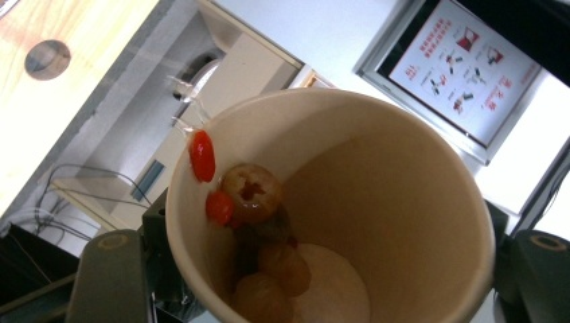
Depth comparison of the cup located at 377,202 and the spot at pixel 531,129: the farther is the spot at pixel 531,129.
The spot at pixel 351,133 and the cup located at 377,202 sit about 1.2 inches from each other.
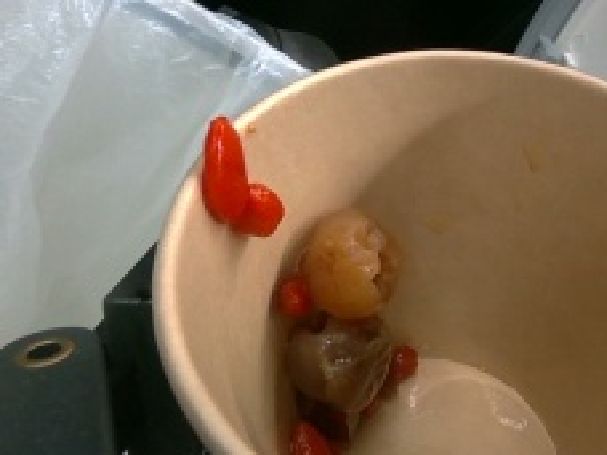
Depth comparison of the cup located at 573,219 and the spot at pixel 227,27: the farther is the spot at pixel 227,27.
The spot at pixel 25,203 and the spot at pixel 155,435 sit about 7.2 inches from each other.
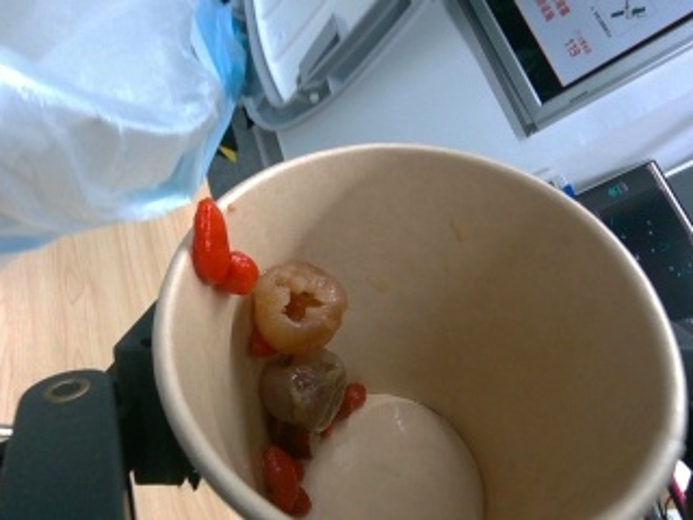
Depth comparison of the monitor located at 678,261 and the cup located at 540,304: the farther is the monitor.
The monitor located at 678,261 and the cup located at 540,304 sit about 68.4 inches from each other.
